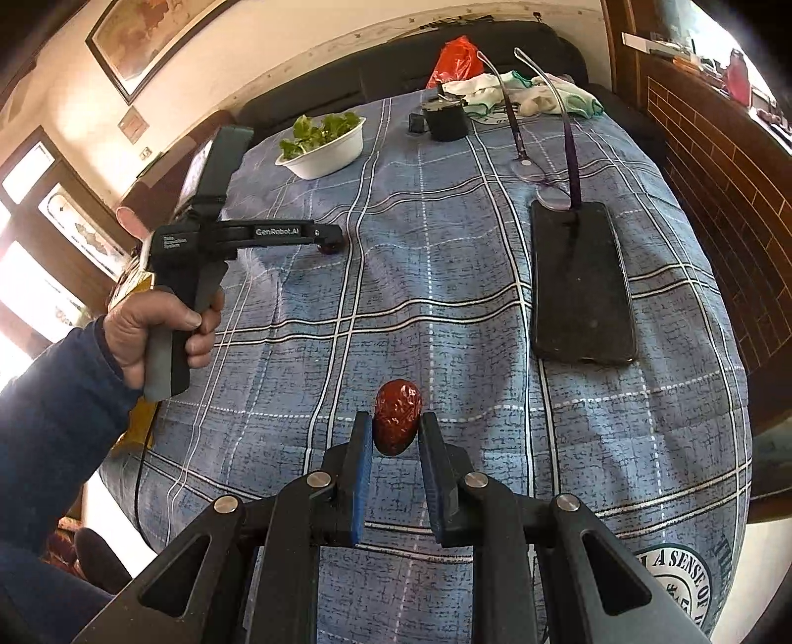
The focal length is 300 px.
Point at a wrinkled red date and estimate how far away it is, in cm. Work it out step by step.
Pixel: (396, 419)
Edge pixels: (391, 456), (401, 379)
Apparent size = sqrt((401 - 391)**2 + (456 - 379)**2) = 78 px
Physical size ~ 3.3 cm
Depth = focal length * physical size / apparent size = 300 * 3.3 / 78 = 12.7 cm
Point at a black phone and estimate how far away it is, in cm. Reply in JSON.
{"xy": [579, 283], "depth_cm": 18.8}
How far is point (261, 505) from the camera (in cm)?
7.1
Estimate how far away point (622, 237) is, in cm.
19.0
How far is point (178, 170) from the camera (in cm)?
113.6
